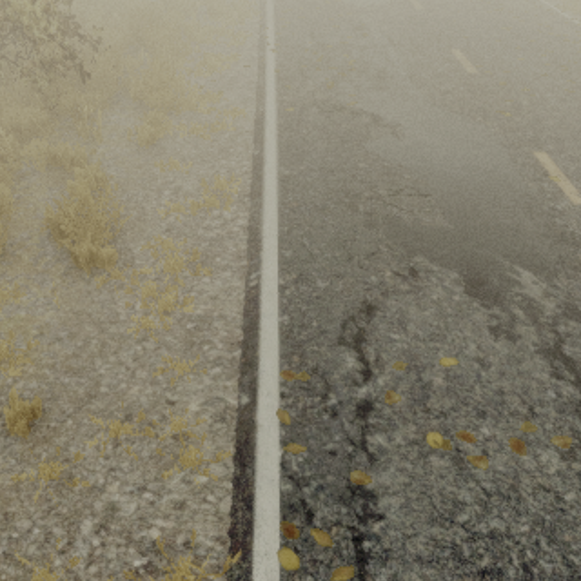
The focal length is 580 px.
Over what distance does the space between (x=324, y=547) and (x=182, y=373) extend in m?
1.99

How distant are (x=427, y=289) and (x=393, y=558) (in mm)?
2997

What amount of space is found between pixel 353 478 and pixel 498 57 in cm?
1095

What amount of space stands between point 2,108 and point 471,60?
863 centimetres

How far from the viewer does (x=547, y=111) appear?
10295 millimetres

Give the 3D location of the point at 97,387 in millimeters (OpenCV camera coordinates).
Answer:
(-1661, 835, 4731)

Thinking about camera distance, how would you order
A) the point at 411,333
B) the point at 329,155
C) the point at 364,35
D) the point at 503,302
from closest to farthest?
the point at 411,333
the point at 503,302
the point at 329,155
the point at 364,35

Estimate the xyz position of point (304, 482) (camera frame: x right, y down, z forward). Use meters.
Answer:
(0.09, 1.35, 3.99)

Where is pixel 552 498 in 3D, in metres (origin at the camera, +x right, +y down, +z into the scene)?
(1.73, 1.42, 4.05)

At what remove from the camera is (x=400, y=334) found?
5.38 meters

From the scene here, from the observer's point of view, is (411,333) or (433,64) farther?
(433,64)

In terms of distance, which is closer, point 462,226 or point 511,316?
point 511,316

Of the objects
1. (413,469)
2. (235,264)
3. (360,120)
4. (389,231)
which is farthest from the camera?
(360,120)

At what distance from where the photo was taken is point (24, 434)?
4149 mm

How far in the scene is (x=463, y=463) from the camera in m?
4.23

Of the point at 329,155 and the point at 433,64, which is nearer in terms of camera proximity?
the point at 329,155

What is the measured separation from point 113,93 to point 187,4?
6170 mm

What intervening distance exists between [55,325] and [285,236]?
8.99 feet

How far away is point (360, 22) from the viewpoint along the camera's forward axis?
47.8ft

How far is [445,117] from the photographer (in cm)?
983

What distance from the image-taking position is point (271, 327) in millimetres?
5383

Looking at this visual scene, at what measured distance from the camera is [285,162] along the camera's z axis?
328 inches

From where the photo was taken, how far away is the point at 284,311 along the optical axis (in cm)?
559
